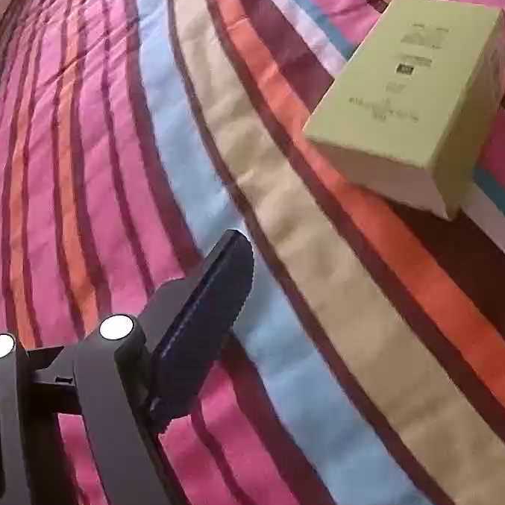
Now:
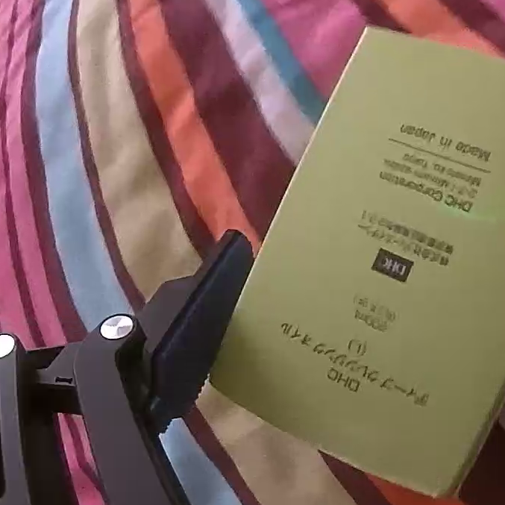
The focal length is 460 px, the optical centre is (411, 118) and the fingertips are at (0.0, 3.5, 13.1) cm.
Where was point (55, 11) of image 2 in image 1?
[152, 24]
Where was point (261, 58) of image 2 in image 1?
[323, 40]
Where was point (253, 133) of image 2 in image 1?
[320, 79]
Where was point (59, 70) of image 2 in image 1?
[164, 59]
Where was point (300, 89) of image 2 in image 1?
[348, 53]
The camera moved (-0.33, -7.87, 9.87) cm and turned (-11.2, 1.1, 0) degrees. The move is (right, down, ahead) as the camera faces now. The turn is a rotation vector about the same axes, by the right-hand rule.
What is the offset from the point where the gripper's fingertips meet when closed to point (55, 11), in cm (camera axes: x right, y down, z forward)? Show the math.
In image 1: (152, 24)
Lens distortion: too large to triangulate
Depth by eye ≈ 22.3 cm
Right of the camera ≈ -22.9 cm
Down from the camera ≈ -6.9 cm
From the fingertips = (right, down, depth) − fingertips = (-22.9, -6.9, 22.3) − (0.0, 3.5, 13.1) = (-22.9, -10.4, 9.2) cm
Would the fingertips close on that exact spot? no
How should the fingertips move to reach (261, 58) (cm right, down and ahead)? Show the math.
In image 1: (323, 40)
Lens distortion: small
With the camera's turn undone = (323, 40) rotated by (11.2, -1.1, 0) degrees = (309, -57)
Shift in y = -57 − 58 = -115 px
Pixels from centre = -57 − 118 = -175 px
Depth = (focal length × move down − pixels from centre × move ahead) / shift = (460 × (-7.87) − (-175) × 9.87) / (-115) = (-3620.2 − (-1727.25)) / (-115) = -1892.95 / (-115) = 16.5 cm
Right of the camera ≈ -5.6 cm
Down from the camera ≈ -2.2 cm
From the fingertips = (right, down, depth) − fingertips = (-5.6, -2.2, 16.5) − (0.0, 3.5, 13.1) = (-5.6, -5.7, 3.4) cm
Would the fingertips close on that exact spot? no
